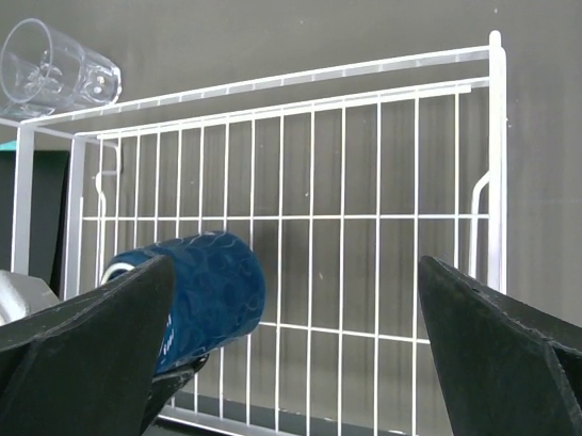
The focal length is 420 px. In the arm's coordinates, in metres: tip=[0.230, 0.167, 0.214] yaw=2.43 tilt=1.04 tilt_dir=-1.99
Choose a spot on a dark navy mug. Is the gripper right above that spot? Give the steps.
Dark navy mug: at (219, 295)
Going straight down, the gripper lands at: (410, 257)
Offset right in the image ≈ -0.109 m
Offset up in the image ≈ -0.025 m
Image right, in the arm's axes = (cos(yaw), sin(yaw)) = (cos(2.43), sin(2.43)) = (-0.757, 0.653)
Image up, in the arm's axes = (-sin(yaw), cos(yaw)) = (-0.653, -0.757)
Move = offset right × image right + offset up × image up = -0.109 × (-0.757, 0.653) + (-0.025) × (-0.653, -0.757) = (0.099, -0.052) m
Goal = tip + move = (0.230, 0.167) + (0.099, -0.052) = (0.329, 0.115) m
Length of the move = √(0.099² + (-0.052)²) = 0.112 m
Lined up (within 0.02 m)? 0.112 ≥ 0.02, so no
